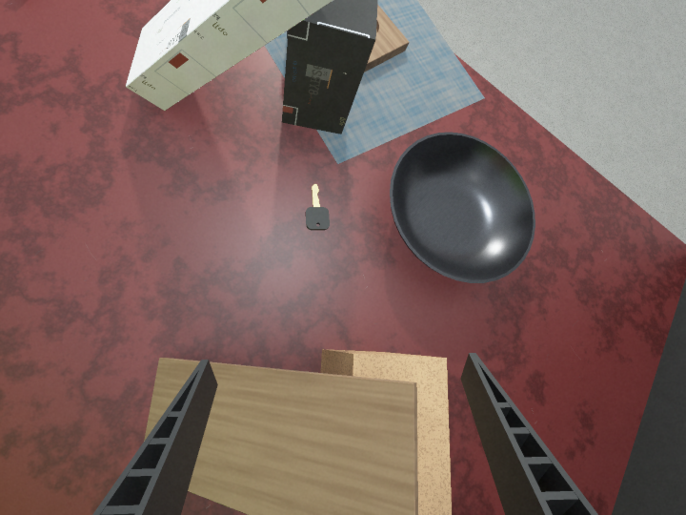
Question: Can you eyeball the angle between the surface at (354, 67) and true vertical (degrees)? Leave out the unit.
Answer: 0

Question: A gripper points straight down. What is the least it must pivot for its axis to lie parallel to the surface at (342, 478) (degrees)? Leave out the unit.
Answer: 49

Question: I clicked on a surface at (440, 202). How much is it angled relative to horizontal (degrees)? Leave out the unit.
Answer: 0

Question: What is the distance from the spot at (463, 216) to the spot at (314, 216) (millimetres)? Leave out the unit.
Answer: 171

